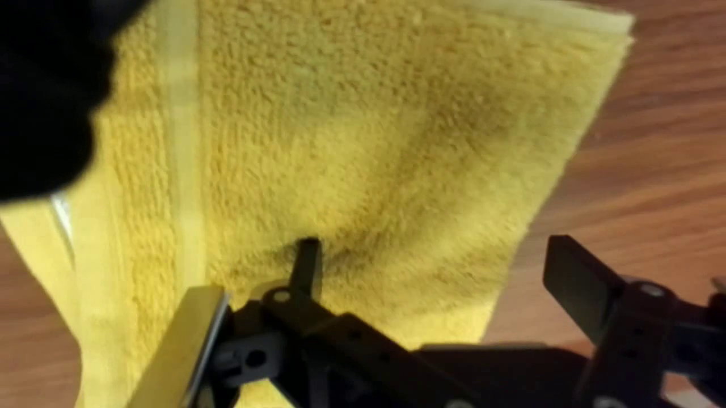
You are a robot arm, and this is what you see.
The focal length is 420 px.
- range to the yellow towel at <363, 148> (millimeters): 140
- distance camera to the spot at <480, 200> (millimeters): 156
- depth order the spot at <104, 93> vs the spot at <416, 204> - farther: spot at <416, 204>
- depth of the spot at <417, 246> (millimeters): 163
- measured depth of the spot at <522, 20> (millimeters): 125
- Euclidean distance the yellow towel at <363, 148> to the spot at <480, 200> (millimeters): 50
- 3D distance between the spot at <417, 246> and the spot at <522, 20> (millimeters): 85
